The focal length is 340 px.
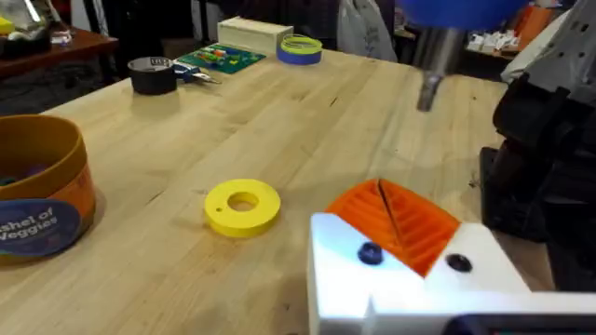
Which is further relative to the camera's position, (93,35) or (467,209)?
(93,35)

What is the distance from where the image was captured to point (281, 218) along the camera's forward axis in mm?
407

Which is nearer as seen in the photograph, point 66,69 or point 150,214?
point 150,214

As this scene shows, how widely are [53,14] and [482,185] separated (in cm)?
166.5

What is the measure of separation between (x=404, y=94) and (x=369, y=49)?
71.3 centimetres

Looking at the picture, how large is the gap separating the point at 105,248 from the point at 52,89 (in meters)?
3.19

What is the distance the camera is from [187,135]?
21.70 inches

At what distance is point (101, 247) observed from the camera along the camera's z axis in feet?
1.17

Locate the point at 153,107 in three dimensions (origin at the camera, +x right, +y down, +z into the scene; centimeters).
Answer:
(-26.2, -11.7, 62.4)

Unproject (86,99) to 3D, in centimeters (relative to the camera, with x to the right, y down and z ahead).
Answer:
(-39.0, -13.4, 63.3)

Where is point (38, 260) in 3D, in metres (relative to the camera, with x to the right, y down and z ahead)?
(-0.255, 0.088, 0.336)

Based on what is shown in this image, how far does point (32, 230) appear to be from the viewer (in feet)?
1.01

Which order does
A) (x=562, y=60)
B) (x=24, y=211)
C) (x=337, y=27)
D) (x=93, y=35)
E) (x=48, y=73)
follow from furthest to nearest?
(x=48, y=73) → (x=93, y=35) → (x=337, y=27) → (x=562, y=60) → (x=24, y=211)

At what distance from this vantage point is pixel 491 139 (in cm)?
60.5

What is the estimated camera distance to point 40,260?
0.34 metres

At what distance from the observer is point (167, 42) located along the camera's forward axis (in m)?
4.41

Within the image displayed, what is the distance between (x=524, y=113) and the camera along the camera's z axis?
0.36 metres

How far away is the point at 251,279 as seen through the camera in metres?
0.33

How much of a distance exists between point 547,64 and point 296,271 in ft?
1.08

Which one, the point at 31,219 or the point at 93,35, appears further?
the point at 93,35

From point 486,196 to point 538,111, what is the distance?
0.433 feet

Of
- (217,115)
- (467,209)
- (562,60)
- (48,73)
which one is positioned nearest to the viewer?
(562,60)

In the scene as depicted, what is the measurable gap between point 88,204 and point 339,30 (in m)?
1.22
